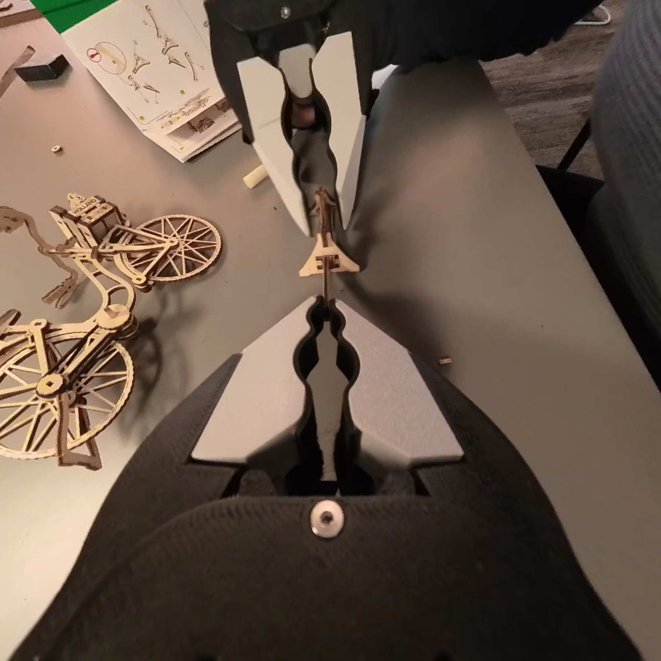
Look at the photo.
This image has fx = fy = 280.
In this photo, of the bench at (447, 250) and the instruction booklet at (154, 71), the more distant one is the instruction booklet.
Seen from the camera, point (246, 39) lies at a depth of 0.156 m.
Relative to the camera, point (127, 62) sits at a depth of 0.270 m.
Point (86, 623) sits 0.040 m from the camera.
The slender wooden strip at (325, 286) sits 0.162 m from the camera.
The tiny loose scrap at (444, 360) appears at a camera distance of 0.150 m.
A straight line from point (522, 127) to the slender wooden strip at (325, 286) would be 1.547 m long.
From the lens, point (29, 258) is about 0.234 m away.
